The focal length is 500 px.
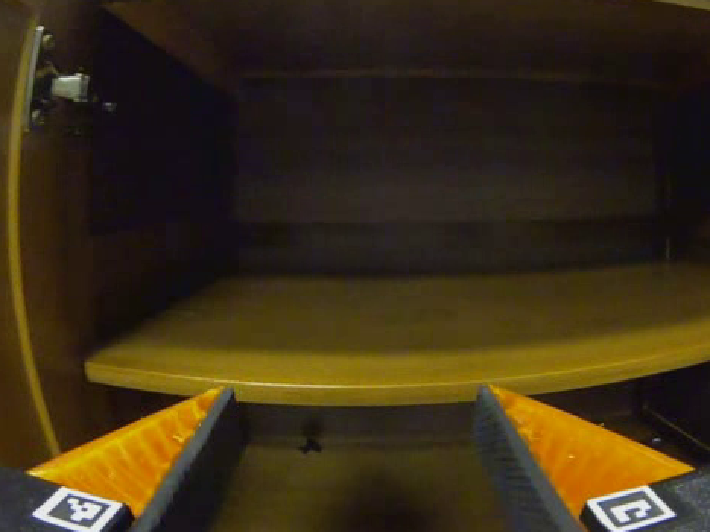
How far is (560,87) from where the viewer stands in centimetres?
41.2

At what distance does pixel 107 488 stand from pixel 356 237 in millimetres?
392

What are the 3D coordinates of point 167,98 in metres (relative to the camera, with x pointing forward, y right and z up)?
(0.287, -0.126, 0.122)

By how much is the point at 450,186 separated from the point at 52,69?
0.367 meters

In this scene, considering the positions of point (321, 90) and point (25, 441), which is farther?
point (321, 90)

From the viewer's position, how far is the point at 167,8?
206mm

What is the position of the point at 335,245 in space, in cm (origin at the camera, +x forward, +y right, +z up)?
(47.4, -1.9, 2.2)

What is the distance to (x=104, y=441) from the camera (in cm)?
11.6

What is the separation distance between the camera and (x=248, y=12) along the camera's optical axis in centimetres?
22.1

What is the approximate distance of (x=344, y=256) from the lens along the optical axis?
1.566 feet

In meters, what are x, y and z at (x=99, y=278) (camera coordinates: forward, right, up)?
(0.223, -0.128, -0.013)

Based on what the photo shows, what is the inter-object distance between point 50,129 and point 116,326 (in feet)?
0.398

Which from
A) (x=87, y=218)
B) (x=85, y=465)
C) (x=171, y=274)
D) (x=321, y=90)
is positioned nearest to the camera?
(x=85, y=465)

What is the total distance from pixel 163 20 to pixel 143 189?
113 mm

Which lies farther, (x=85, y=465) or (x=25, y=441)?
(x=25, y=441)

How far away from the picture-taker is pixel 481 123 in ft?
1.412

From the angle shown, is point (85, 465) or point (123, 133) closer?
point (85, 465)

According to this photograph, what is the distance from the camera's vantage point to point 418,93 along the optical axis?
0.420 meters

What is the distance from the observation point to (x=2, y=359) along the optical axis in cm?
15.5

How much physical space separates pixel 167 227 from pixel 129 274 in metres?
0.061

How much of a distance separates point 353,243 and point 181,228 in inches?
7.39

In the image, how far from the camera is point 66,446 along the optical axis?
18.5 centimetres

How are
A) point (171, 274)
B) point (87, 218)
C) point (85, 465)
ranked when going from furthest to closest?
point (171, 274) → point (87, 218) → point (85, 465)
